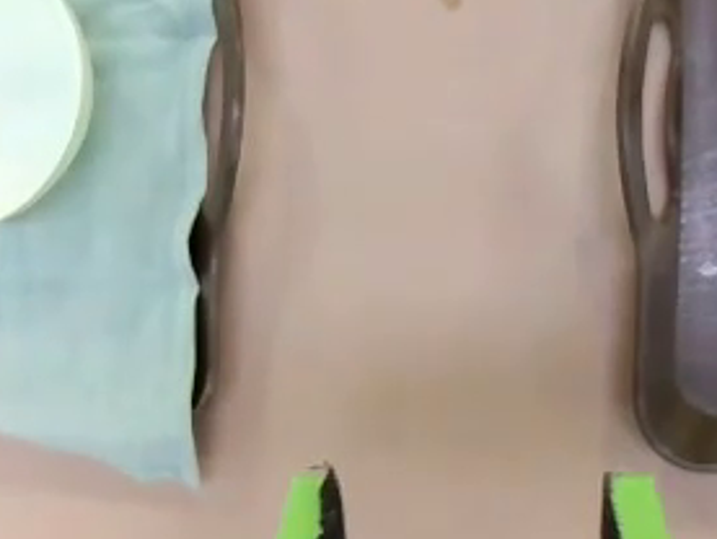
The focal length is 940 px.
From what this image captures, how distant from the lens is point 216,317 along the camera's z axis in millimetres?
414

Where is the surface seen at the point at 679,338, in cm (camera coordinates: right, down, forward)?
(13.5, 2.9, 37.9)

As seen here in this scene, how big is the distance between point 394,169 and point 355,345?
3.06 inches

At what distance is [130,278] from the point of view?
1.340ft

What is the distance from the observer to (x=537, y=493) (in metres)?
0.40

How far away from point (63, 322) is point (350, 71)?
171mm

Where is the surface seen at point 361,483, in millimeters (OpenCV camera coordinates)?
(0, 94, 410)

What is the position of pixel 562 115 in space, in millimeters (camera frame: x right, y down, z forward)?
(86, -65, 388)

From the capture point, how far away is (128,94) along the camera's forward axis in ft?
1.33

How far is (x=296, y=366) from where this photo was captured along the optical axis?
41.2 cm

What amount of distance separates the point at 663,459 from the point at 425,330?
11.4 cm

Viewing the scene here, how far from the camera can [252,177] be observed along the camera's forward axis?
0.41 meters

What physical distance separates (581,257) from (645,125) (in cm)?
6.3

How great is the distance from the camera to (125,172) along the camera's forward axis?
408mm

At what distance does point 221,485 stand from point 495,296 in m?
0.15

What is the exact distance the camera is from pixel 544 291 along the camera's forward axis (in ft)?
1.29

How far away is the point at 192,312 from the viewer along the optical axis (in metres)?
0.40

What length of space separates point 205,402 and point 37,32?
0.18 m
